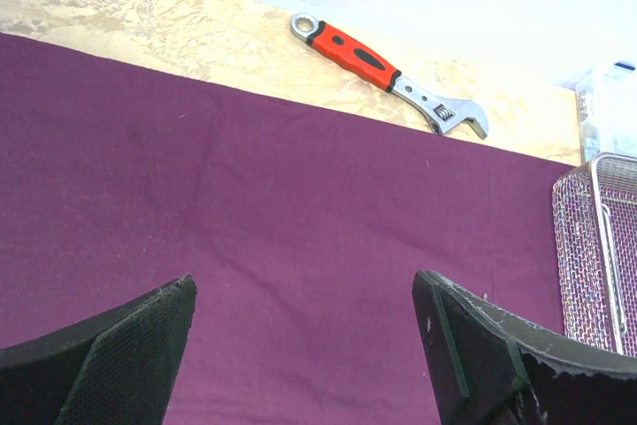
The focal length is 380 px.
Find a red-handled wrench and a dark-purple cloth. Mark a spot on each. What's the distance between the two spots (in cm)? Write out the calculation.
Red-handled wrench: at (445, 111), depth ≈ 42.8 cm
Dark-purple cloth: at (138, 176), depth ≈ 34.0 cm
Gap in the image plane ≈ 31.4 cm
Depth gap = 42.8 - 34.0 = 8.8 cm
Distance = √(gap in the image plane² + depth gap²) = √(31.4² + 8.8²) = 32.6 cm
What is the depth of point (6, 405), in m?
0.057
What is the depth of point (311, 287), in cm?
34.9
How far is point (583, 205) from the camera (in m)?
0.390
